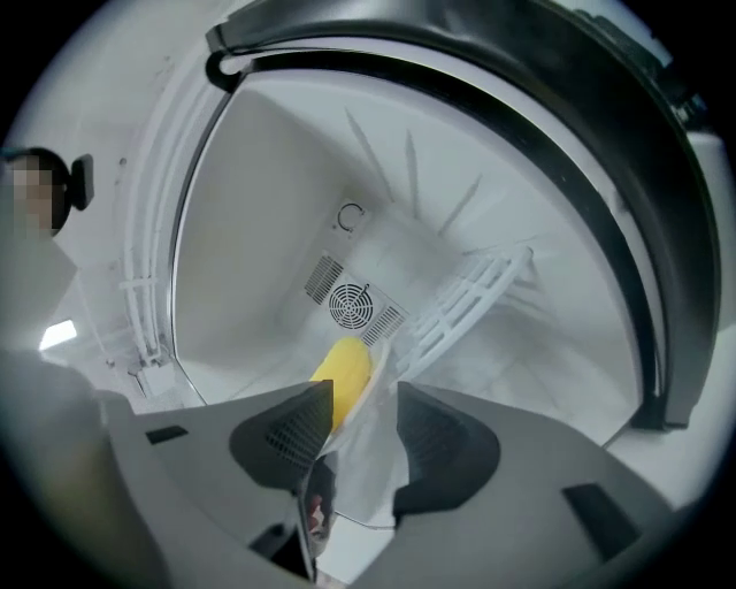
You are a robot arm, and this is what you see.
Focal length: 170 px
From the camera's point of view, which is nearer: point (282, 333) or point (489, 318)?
Point (489, 318)
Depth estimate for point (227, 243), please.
Approximately 0.164 meters
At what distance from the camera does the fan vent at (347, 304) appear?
Approximately 0.292 meters
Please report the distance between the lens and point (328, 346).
Approximately 0.332 meters
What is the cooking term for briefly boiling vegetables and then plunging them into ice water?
Blanching
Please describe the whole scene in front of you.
You are looking into an open, mostly empty white compartment that looks like a fridge, with vents on its back wall and a white slatted rack. A long, rounded yellow object is in front of your gripper, next to something white with a curved rim. A person is partly visible at the left edge, with their face blurred.
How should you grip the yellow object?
Gently, around its middle
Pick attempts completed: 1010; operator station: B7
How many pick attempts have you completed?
1010 pick attempts
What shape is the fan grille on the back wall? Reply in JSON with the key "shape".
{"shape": "round"}
